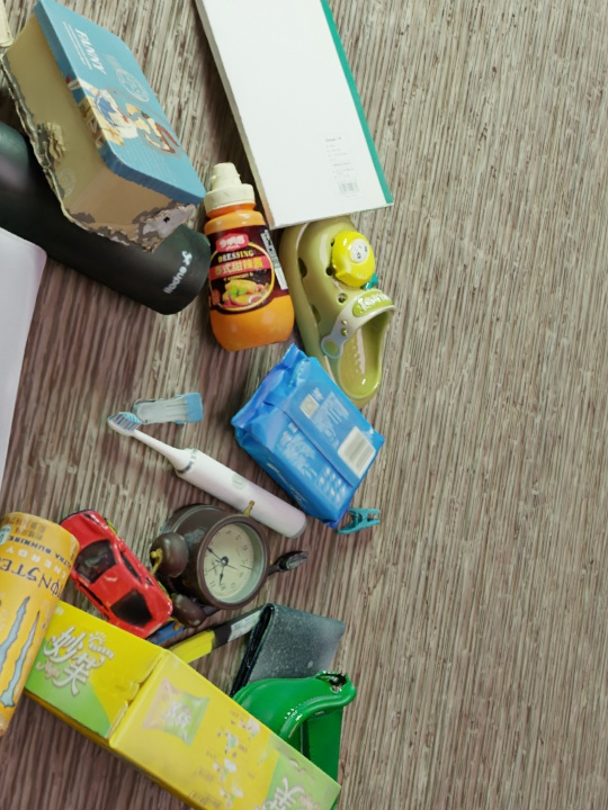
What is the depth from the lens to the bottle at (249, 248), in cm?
82.8
